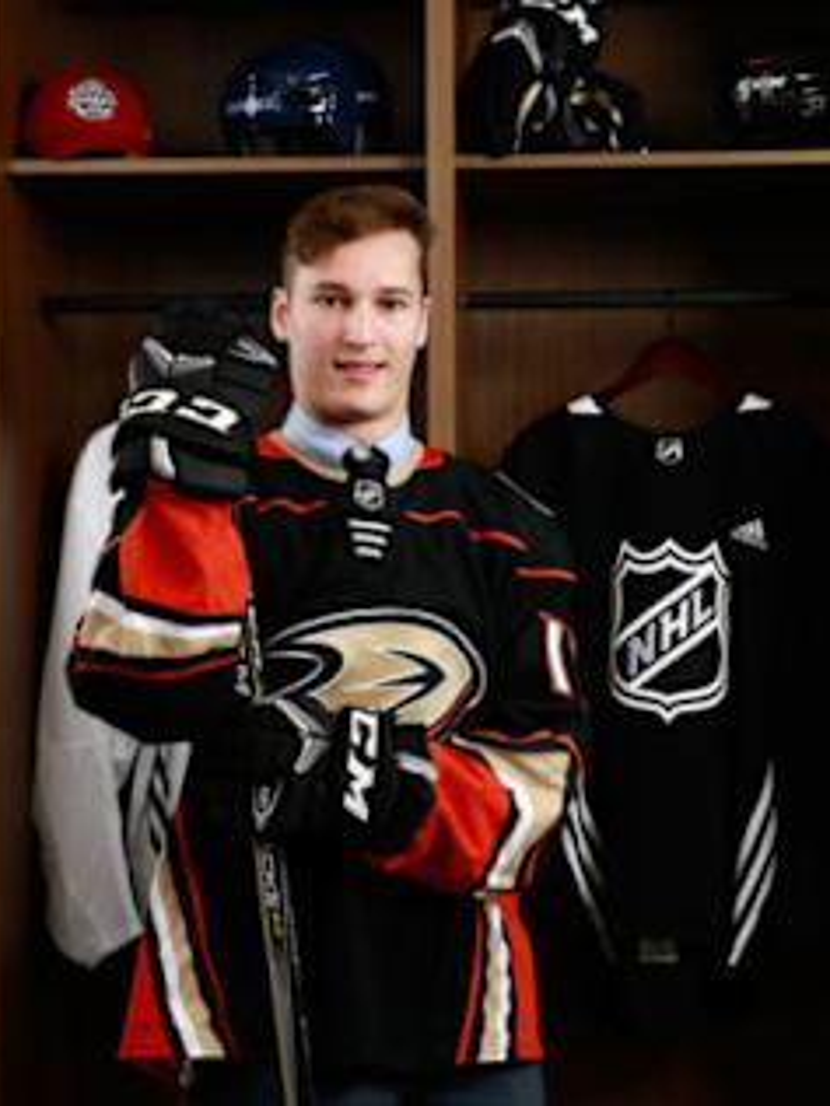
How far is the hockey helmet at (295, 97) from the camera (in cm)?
267.6
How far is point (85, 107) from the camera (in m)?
2.682
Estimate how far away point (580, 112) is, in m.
2.662
